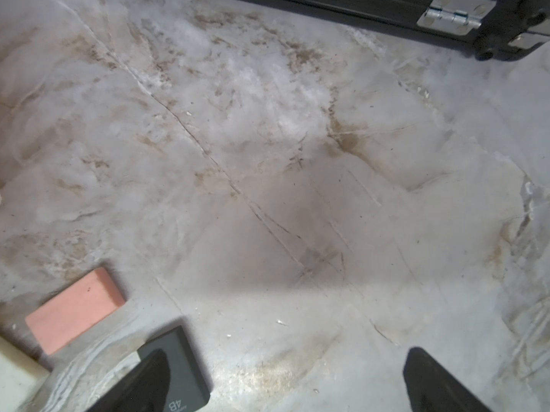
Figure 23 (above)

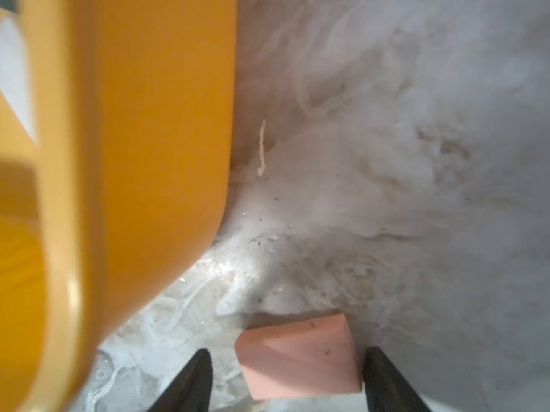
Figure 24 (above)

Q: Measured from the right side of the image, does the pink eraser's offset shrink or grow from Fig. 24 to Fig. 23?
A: Grow.
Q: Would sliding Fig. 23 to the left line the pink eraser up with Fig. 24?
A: No.
